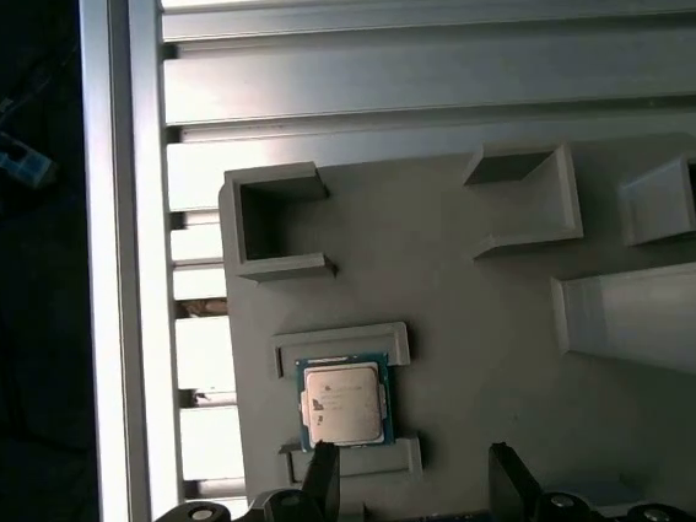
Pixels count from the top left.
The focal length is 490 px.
[request] Would you mind estimating how wide the small square cpu near (345, 389) is? Answer in a sentence.
[reply] The small square cpu near (345, 389) is roughly 0.036 meters across.
[request] How far away does the small square cpu near (345, 389) sit from the point where this was shot? Answer in a sentence.
[reply] From the viewpoint of this photo, the small square cpu near (345, 389) is 0.195 meters away.
